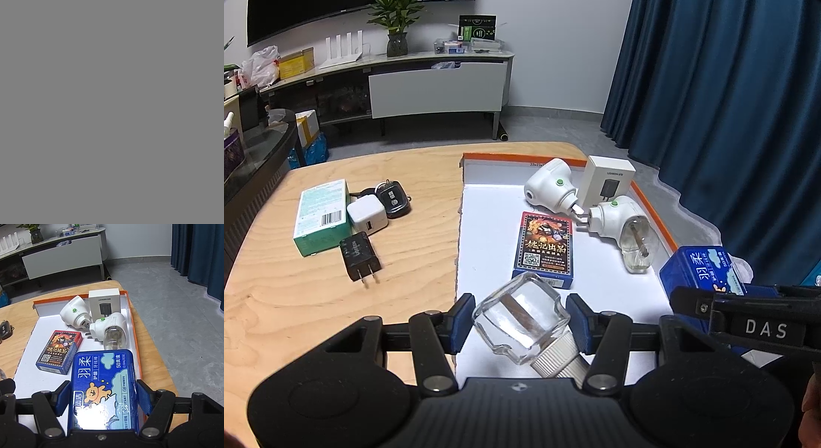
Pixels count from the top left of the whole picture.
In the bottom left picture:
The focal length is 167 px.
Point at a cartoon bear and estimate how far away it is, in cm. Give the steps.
Pixel: (100, 389)
Opposite edges: (86, 391), (108, 397)
Size in pixels = sqrt((108 - 86)**2 + (397 - 391)**2) = 23 px
Real size ~ 1.8 cm
Distance = focal length * real size / size in pixels = 167 * 1.8 / 23 = 13.1 cm
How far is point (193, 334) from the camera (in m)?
0.823
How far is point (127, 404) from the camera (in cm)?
11.7
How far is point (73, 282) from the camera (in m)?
1.409
